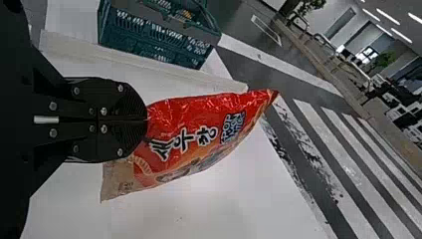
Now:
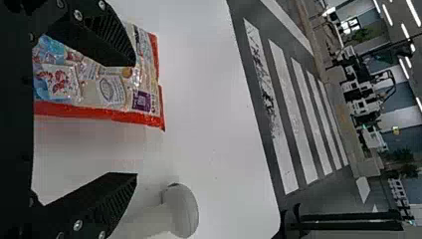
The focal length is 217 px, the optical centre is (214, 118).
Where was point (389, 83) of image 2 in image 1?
out of view
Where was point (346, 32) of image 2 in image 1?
[365, 62]
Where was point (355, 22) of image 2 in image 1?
[370, 51]
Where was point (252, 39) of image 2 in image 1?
[277, 105]
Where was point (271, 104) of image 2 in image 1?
[319, 164]
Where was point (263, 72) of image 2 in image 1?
[299, 133]
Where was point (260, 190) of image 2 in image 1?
out of view
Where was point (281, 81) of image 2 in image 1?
[320, 135]
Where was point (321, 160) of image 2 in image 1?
[408, 212]
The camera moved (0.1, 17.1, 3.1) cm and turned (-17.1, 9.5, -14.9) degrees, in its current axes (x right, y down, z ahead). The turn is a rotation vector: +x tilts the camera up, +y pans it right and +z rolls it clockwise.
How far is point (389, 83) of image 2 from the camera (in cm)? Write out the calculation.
Same point in image 1: out of view, so can't triangulate
Estimated depth ≈ 1117.8 cm
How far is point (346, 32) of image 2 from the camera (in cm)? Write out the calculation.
Same point in image 1: (365, 62)
Lens distortion: small
Corrected for the turn = (365, 62) rotated by (17.1, -9.5, 14.9) degrees = (345, 34)
Shift in y = 34 - 32 = 2 px, too small to triangulate
Estimated depth ≈ 1267.4 cm
